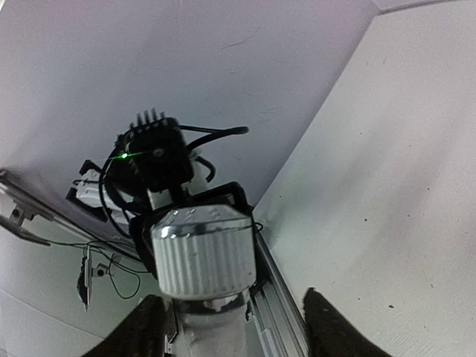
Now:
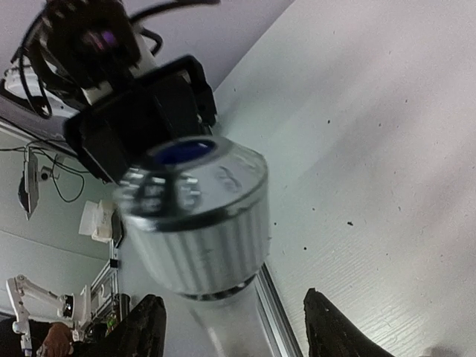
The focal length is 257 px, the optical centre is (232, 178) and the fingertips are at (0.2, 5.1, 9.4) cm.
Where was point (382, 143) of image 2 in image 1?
[412, 231]
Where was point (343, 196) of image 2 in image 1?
[383, 284]
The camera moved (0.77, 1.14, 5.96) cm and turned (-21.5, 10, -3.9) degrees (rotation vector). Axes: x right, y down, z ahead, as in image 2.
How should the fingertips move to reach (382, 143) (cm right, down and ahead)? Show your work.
Match in image 1: (412, 231)
Lens distortion: too large to triangulate
Estimated depth ≈ 26.8 cm
Right of the camera ≈ 17.9 cm
Down from the camera ≈ -4.3 cm
From the fingertips = (right, down, depth) − fingertips = (17.9, -4.3, 26.8) − (0.2, 5.1, 9.4) = (17.7, -9.4, 17.4) cm
If I closed now, would that point be between the fingertips? no
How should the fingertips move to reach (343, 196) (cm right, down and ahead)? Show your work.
Match in image 1: (383, 284)
Lens distortion: too large to triangulate
Estimated depth ≈ 28.9 cm
Right of the camera ≈ 13.3 cm
Down from the camera ≈ 2.1 cm
From the fingertips = (right, down, depth) − fingertips = (13.3, 2.1, 28.9) − (0.2, 5.1, 9.4) = (13.1, -3.0, 19.5) cm
If I closed now, would that point be between the fingertips? no
